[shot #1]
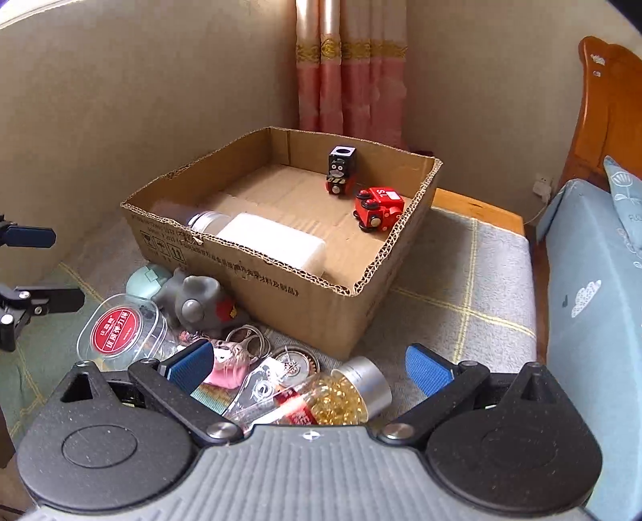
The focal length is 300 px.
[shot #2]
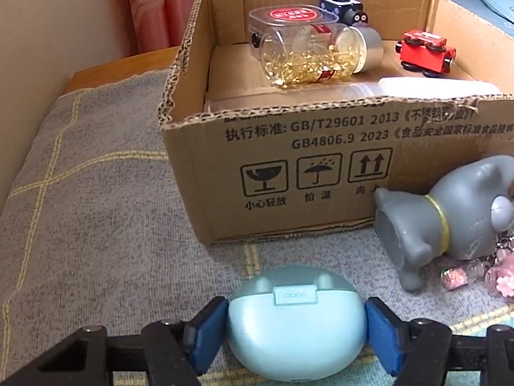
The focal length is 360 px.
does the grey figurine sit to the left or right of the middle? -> right
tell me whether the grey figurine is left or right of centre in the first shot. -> left
